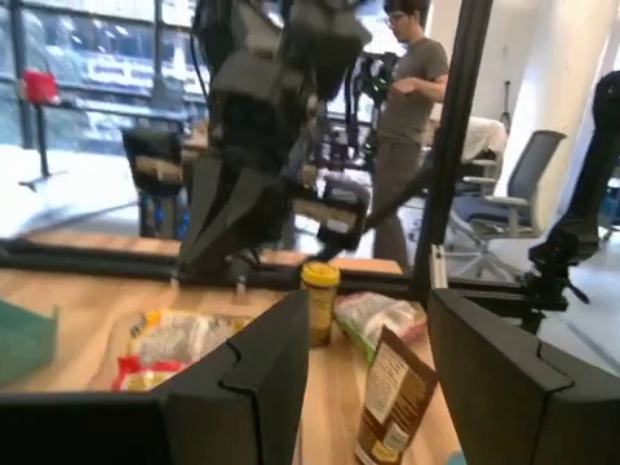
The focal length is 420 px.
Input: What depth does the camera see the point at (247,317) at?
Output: 63 centimetres
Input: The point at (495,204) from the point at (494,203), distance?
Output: 2 centimetres
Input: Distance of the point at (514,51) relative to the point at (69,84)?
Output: 441 centimetres
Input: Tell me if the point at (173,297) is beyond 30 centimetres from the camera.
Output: yes
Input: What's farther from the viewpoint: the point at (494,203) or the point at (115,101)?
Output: the point at (115,101)
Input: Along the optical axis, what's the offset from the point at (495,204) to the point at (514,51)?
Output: 117 centimetres
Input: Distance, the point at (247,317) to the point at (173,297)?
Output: 13 centimetres
